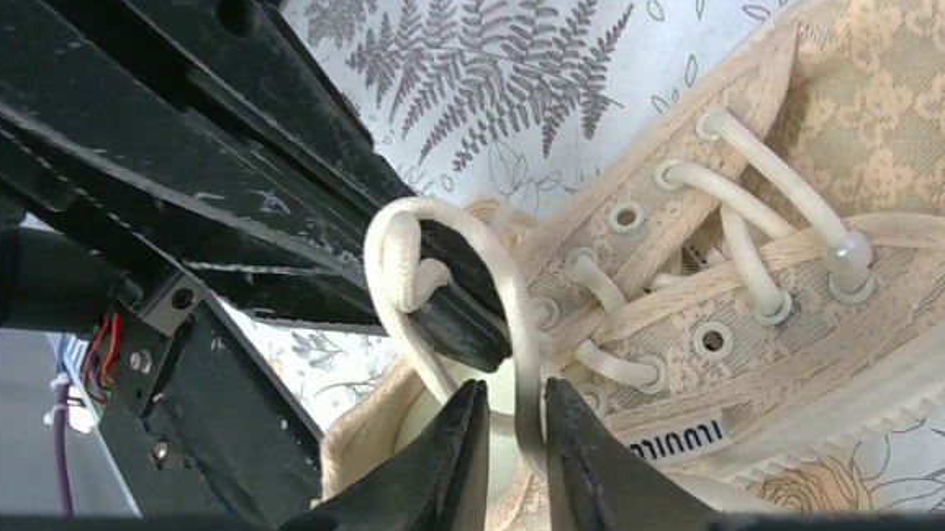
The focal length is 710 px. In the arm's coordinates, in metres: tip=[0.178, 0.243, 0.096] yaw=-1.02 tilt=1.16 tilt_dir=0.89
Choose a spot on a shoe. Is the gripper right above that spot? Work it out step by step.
Shoe: pixel (909, 177)
Spot straight below the gripper: (697, 406)
Error right in the image ≈ 0.069 m
Error up in the image ≈ 0.050 m
Image right, in the arm's axes = (cos(yaw), sin(yaw)) = (cos(-1.02), sin(-1.02)) = (0.523, -0.852)
Image up, in the arm's axes = (-sin(yaw), cos(yaw)) = (0.852, 0.523)
Move = error right * image right + error up * image up = 0.069 * (0.523, -0.852) + 0.050 * (0.852, 0.523) = (0.079, -0.033) m
Goal = tip + move = (0.178, 0.243) + (0.079, -0.033) = (0.257, 0.210) m
Distance to move = sqrt(0.079^2 + (-0.033)^2) = 0.086 m
Lined up (within 0.02 m)? 0.086 >= 0.02, so no
